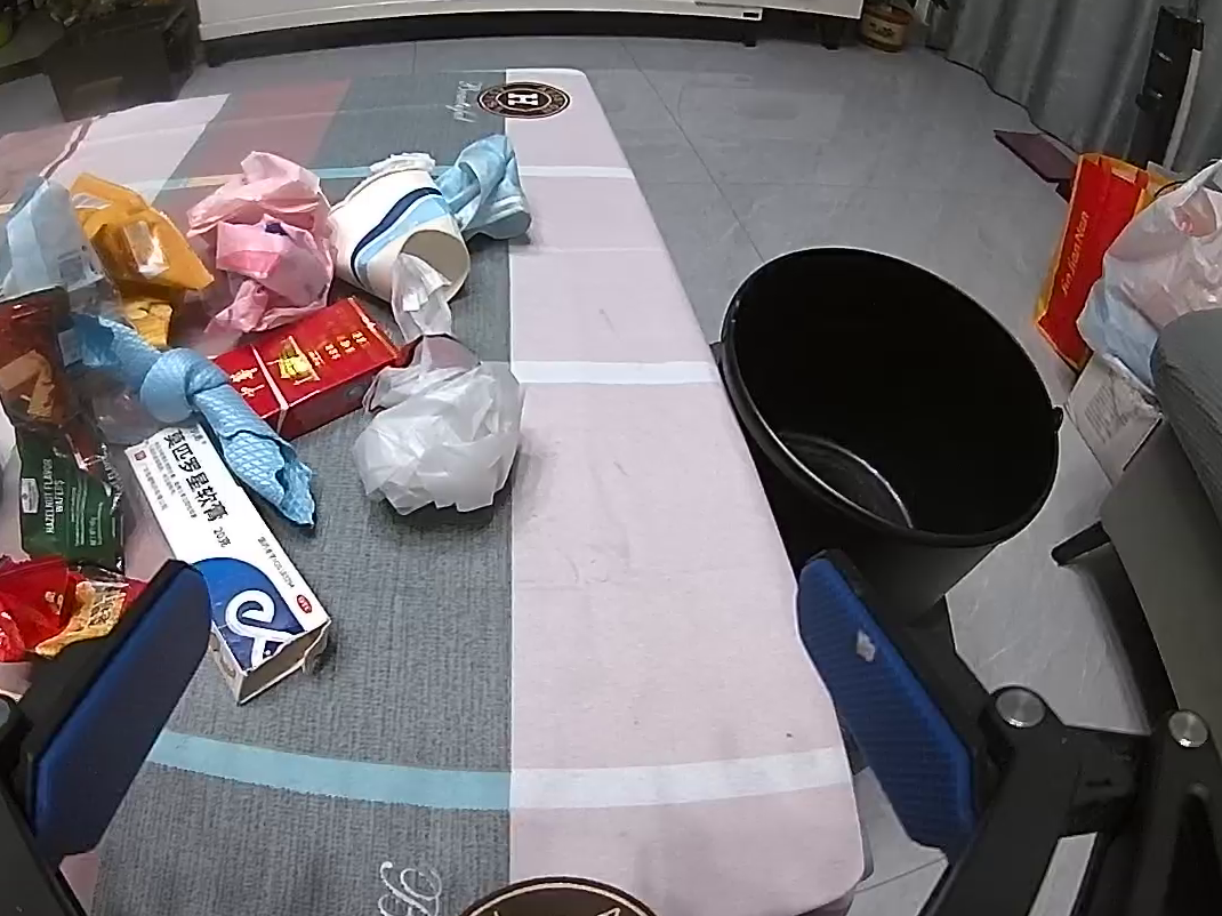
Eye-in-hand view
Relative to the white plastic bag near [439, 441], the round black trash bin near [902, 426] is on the right in the image.
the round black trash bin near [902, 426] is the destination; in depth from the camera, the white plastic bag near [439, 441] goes farther
